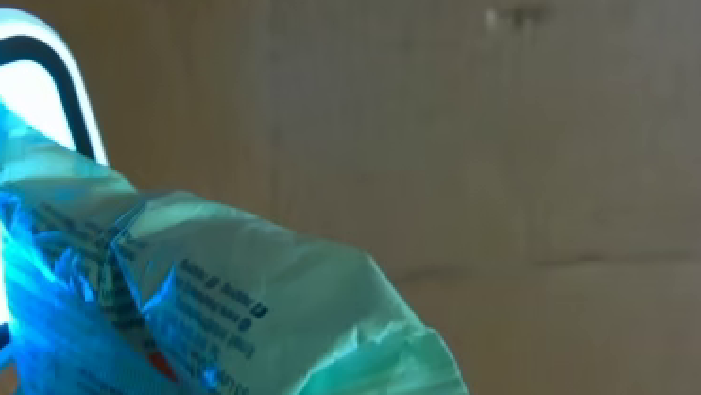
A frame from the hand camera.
In this picture, how far from the camera is point [552, 210] in inches? Return JSON.
Answer:
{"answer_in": 10.1}
Distance of point [144, 4] relative to point [552, 210] in inches? Return JSON.
Answer:
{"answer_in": 7.1}
3 inches — is point [131, 343] closer than that to the camera? Return JSON.
Answer:
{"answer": false}
At what distance from the camera does point [690, 301] appear in inches? Return JSON.
Answer:
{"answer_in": 10.5}
Which is nearest the camera out of point [667, 150] and point [271, 354]? Return JSON.
Answer:
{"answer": "point [271, 354]"}
How much distance separates the camera from point [144, 4] in inches? Return JSON.
Answer:
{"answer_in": 9.2}
